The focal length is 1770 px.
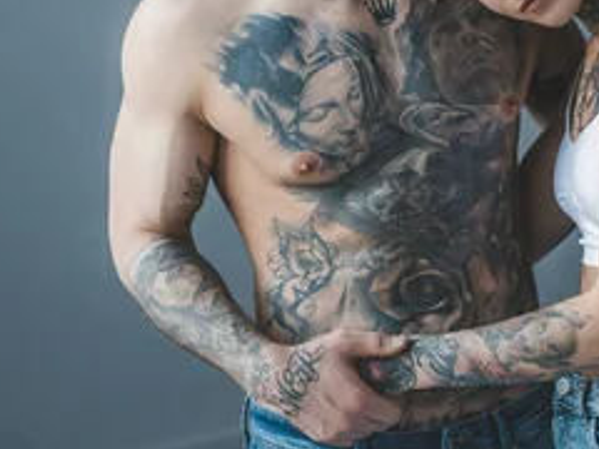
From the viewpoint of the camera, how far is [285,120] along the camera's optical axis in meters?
1.77

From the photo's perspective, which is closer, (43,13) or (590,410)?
(590,410)

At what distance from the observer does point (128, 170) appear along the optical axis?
1.82 m

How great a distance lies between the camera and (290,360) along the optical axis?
1.74 meters

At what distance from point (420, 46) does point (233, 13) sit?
193 mm

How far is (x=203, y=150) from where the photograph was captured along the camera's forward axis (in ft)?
5.93

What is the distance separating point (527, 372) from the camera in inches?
65.7

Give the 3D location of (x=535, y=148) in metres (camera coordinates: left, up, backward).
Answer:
(-0.26, 0.08, -1.96)

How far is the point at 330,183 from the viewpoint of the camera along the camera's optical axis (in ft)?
5.90

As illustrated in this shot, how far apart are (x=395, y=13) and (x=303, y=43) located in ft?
0.33

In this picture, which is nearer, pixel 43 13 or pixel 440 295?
pixel 440 295

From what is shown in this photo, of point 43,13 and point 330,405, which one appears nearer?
point 330,405

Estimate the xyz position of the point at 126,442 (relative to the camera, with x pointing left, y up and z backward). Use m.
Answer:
(0.36, -0.46, -3.80)

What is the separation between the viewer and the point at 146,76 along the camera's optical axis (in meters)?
1.76

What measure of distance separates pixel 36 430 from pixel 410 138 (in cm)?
209

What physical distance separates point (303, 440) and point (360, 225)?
0.22 metres

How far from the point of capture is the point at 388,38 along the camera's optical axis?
70.4 inches

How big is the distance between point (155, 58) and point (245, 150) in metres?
0.13

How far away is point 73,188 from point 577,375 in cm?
197

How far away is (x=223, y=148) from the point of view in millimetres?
1832

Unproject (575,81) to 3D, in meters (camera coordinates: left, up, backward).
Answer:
(-0.28, 0.15, -1.77)
